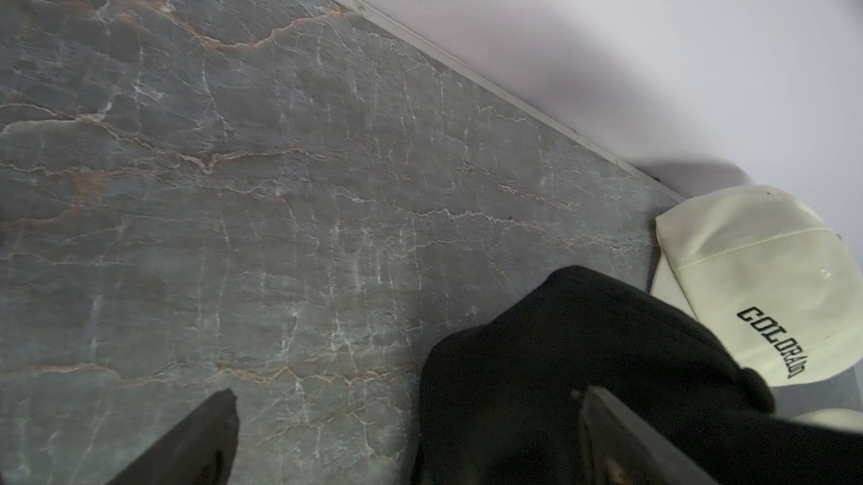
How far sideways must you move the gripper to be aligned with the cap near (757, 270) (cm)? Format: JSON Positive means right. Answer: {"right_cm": 29.2}
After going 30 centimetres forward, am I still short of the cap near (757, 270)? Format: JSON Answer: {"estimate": false}
